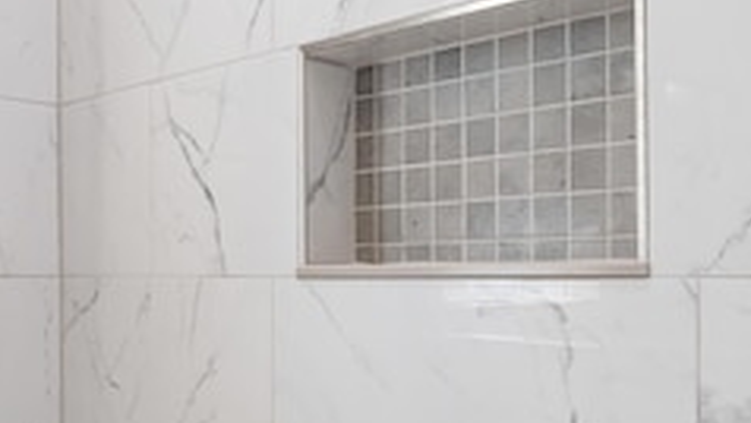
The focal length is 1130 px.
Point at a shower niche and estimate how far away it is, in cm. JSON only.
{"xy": [484, 137], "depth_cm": 130.2}
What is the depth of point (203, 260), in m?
1.51
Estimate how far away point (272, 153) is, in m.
1.41
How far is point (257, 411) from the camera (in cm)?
144.1
